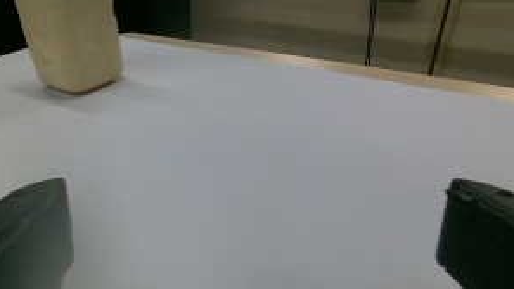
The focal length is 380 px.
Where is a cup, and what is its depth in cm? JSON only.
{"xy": [64, 11], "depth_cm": 37.0}
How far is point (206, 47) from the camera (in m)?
0.62
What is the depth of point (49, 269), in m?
0.08
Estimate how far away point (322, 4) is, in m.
1.44
